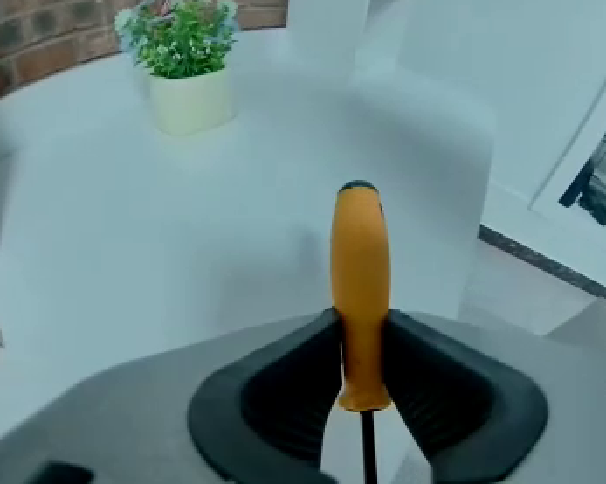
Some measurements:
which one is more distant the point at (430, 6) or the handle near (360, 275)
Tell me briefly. It's the point at (430, 6).
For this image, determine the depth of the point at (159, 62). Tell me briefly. 0.278 meters or so.
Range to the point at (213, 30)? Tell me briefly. It's about 0.306 meters away.
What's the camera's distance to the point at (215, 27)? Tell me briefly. Around 0.307 meters.
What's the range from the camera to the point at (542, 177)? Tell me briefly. I'd say 0.821 meters.
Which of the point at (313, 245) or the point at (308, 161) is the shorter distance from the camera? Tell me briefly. I'd say the point at (313, 245).
